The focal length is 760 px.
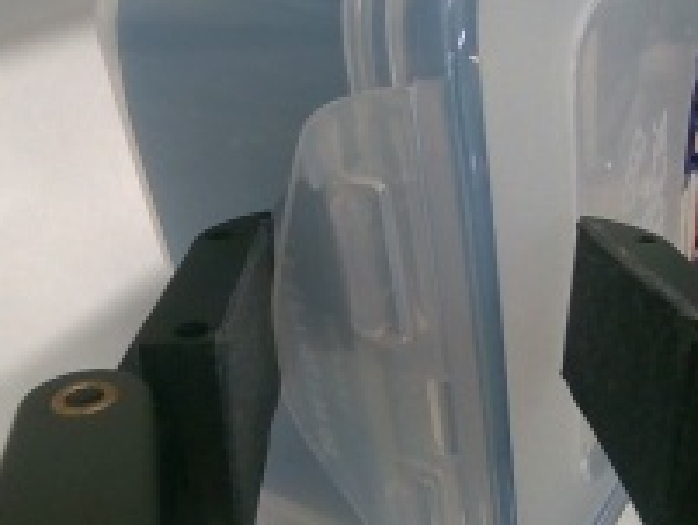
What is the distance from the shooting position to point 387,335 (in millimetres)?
112

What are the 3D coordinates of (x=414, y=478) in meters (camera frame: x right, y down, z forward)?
(0.011, 0.035, 0.122)

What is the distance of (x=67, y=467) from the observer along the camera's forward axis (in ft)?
0.213

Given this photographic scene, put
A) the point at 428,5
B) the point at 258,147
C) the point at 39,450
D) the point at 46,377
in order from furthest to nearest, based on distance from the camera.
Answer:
the point at 46,377 > the point at 258,147 > the point at 428,5 > the point at 39,450

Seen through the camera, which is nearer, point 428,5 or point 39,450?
point 39,450

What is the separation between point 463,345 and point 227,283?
0.034 metres

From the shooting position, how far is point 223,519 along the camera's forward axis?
83 millimetres

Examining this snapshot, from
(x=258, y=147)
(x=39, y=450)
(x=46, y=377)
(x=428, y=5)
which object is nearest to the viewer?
(x=39, y=450)

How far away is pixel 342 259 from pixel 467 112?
0.029m

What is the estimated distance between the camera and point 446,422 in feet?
0.368

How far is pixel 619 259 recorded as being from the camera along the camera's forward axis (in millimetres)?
95

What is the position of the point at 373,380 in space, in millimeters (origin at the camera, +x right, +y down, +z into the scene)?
(4, 19, 119)

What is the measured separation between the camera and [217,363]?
0.257ft

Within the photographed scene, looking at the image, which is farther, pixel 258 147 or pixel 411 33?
pixel 258 147

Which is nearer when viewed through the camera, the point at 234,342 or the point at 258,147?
the point at 234,342

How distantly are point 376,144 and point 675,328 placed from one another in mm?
44

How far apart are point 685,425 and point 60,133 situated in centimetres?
16.6

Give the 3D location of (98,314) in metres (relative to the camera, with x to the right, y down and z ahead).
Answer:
(-0.057, 0.012, 0.173)

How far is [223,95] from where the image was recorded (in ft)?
0.416

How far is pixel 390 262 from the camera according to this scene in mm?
105

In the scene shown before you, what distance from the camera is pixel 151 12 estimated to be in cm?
13.2

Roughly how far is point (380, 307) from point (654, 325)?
4.0 cm

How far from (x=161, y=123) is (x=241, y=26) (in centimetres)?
3.6
